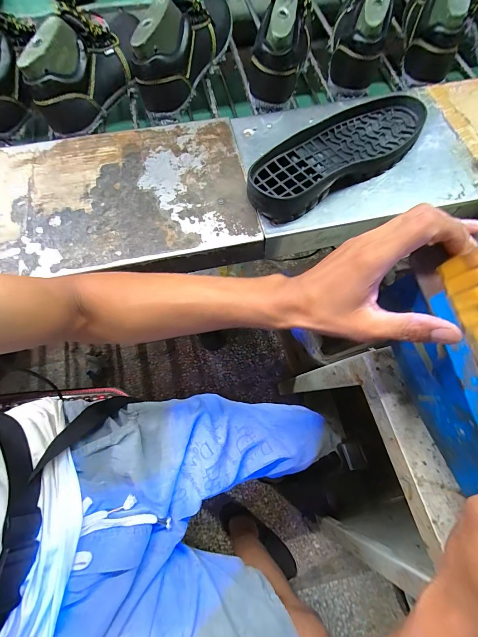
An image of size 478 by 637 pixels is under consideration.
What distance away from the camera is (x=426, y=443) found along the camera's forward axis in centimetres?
34.1

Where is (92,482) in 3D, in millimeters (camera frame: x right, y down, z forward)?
(-191, 213, 383)

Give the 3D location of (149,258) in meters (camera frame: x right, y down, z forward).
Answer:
(-0.112, -0.076, 0.371)

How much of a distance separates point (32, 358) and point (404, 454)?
3.710 feet

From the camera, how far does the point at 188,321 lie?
30.0 centimetres

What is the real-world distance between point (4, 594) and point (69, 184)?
1.537 feet

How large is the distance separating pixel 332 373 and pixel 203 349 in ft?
2.09

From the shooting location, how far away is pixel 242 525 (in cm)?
72.7

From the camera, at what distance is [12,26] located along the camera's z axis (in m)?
0.45

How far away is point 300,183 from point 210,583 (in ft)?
1.88

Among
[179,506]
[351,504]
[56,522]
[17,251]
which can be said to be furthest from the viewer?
[351,504]

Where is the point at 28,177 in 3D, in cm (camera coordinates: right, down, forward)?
(-29.8, -20.1, 41.8)

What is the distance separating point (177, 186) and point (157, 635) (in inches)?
22.82

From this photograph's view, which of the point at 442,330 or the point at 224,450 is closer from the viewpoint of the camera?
the point at 442,330

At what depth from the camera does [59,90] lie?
43.6 cm

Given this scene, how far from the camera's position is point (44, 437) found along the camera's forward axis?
38.7cm

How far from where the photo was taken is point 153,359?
3.431 ft

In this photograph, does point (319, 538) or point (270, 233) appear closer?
point (270, 233)

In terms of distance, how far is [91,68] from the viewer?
437mm

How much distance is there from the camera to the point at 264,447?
469mm

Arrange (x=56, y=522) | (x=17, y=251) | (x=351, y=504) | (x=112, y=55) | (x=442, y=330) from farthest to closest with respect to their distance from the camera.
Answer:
(x=351, y=504)
(x=112, y=55)
(x=17, y=251)
(x=56, y=522)
(x=442, y=330)

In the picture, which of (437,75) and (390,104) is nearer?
(390,104)

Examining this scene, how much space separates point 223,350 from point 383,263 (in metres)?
0.87
